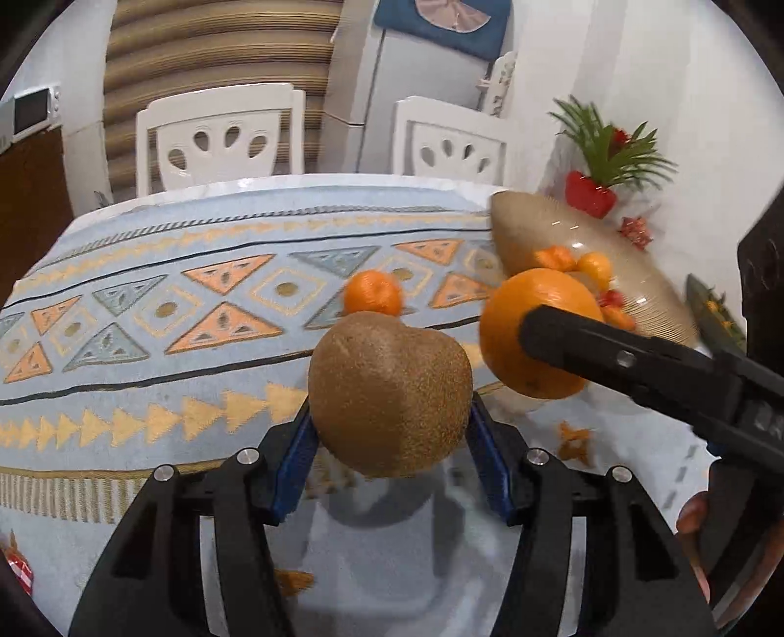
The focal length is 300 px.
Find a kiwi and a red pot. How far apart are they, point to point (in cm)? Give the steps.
Kiwi: pixel (390, 388), depth ≈ 8.3 cm
Red pot: pixel (589, 197), depth ≈ 60.6 cm
Offset across the image ≈ 60.4 cm
Depth offset = 60.6 - 8.3 = 52.3 cm
Total distance = √(offset across the image² + depth offset²) = √(60.4² + 52.3²) = 79.9 cm
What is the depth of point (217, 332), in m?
0.182
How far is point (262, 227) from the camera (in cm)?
27.5
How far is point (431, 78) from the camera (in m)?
0.864
